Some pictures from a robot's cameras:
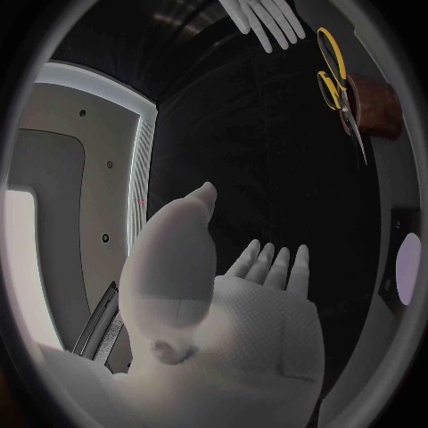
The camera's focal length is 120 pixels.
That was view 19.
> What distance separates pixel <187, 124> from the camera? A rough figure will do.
0.91 m.
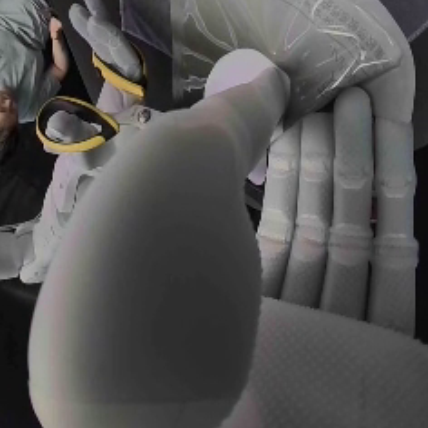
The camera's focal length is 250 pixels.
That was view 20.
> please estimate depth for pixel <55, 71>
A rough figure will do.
0.94 m.
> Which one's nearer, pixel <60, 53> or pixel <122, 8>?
Pixel <122, 8>.
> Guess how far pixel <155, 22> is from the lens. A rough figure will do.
0.28 m.
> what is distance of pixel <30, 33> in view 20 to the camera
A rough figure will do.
0.80 m.
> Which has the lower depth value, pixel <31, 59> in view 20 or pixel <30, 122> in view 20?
Pixel <31, 59> in view 20.
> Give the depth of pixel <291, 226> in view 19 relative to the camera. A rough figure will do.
0.49 m.
